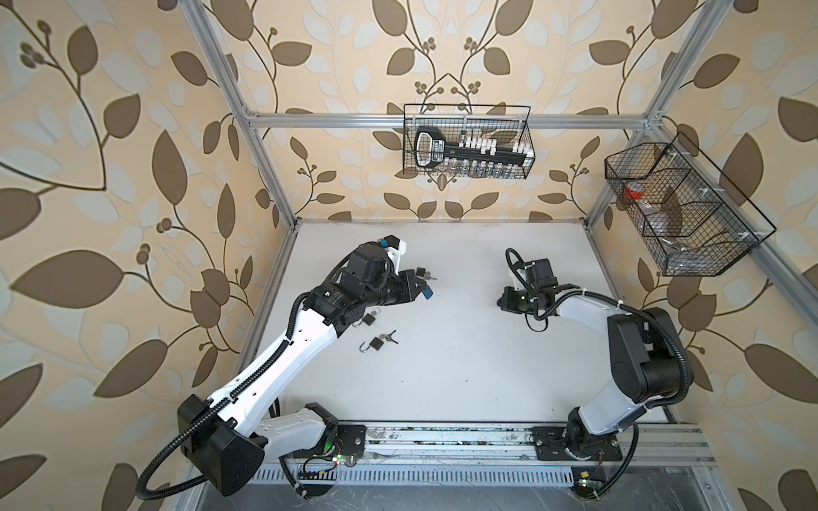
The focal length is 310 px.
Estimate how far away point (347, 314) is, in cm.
51.4
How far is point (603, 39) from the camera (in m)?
0.779
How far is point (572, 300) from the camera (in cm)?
63.5
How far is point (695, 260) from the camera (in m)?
0.653
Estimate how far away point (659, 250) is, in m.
0.660
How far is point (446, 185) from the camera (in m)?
1.141
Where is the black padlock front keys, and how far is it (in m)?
(377, 343), 0.915 m
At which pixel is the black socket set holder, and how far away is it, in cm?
(432, 148), 85.8 cm
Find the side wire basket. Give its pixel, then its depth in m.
(689, 231), 0.759 m
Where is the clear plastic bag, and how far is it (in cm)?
(681, 259), 64.8 cm
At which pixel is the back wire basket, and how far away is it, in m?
(440, 141), 0.840 m
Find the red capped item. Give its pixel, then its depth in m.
(633, 189), 0.892 m
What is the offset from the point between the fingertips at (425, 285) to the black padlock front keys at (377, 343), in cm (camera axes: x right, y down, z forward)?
-13.9, 18.9, 18.0
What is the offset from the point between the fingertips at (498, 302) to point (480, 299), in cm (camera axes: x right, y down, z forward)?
-5.1, -0.5, 2.8
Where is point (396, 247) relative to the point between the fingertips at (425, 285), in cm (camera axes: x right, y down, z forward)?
-6.3, -8.8, -5.5
